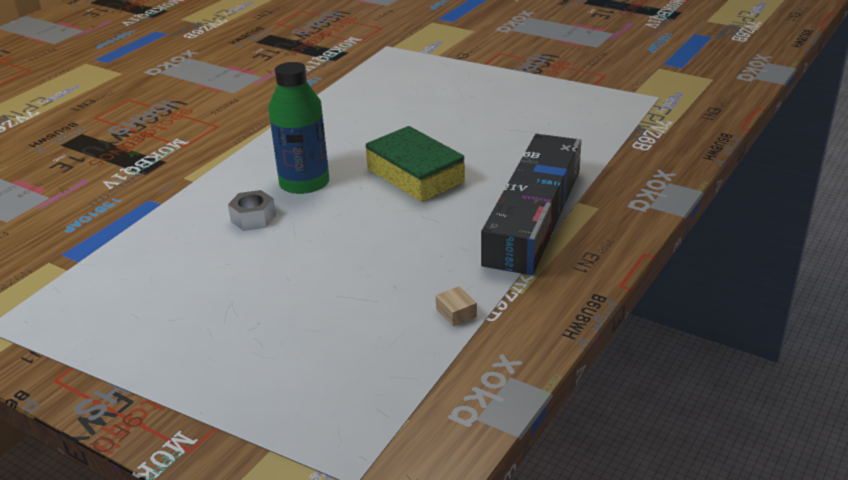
farther object (the block at 456,306 | the nut at 252,210) = nut
the box at 531,205-to-point 414,121 depth gap (centimetres) = 23.2
the sponge at 415,163 camera depth (centimetres) = 95.8
depth to point 514,180 (centimetres) = 90.9
nearer the camera, point 313,159 or point 637,404 = point 313,159
